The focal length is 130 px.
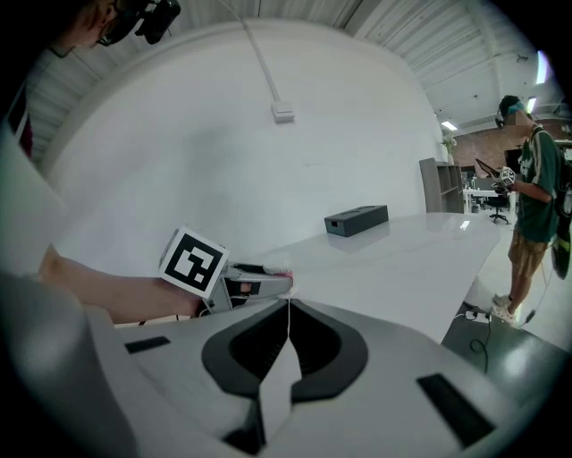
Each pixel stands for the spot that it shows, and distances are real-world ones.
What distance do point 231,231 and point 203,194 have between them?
0.630 feet

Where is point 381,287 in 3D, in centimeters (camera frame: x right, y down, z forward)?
(15.9, 9.6, 19.5)

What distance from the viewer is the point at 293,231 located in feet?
1.909

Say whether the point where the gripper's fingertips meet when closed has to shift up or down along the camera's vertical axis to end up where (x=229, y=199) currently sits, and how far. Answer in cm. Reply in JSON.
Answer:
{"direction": "up", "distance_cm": 18.4}

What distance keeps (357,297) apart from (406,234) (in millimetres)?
306

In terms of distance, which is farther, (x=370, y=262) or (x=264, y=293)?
(x=370, y=262)

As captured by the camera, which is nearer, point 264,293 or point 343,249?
point 264,293

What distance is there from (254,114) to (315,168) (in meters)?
0.371

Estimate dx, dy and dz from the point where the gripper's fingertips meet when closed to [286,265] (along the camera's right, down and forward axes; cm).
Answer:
(0.4, 0.6, 12.7)

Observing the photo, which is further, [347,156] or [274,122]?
[347,156]

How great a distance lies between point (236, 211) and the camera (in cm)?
52.2

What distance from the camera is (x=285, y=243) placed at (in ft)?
1.907

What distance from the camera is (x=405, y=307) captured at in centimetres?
13.8

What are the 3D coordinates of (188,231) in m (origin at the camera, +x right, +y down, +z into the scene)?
(-0.115, 0.000, 0.135)

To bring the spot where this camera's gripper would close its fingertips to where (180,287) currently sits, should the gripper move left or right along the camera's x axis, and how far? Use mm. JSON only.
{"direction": "left", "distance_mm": 113}

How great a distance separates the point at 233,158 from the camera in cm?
49.1

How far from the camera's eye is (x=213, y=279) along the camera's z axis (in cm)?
14.3

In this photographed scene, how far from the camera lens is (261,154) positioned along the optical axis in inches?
20.17

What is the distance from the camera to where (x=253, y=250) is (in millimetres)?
555

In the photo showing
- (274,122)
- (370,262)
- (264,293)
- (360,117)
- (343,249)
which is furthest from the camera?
(360,117)

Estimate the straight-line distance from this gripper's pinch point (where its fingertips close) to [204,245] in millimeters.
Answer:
105

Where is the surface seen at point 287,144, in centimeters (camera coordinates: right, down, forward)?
(-0.3, -37.8, 52.8)

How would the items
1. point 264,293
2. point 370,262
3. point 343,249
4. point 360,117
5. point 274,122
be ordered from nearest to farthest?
point 264,293
point 370,262
point 343,249
point 274,122
point 360,117

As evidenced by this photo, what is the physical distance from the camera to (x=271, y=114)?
49.3cm

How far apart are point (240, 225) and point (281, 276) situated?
376 millimetres

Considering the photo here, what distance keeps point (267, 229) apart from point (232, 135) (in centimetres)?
43.1

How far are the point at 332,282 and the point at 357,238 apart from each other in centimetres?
24.9
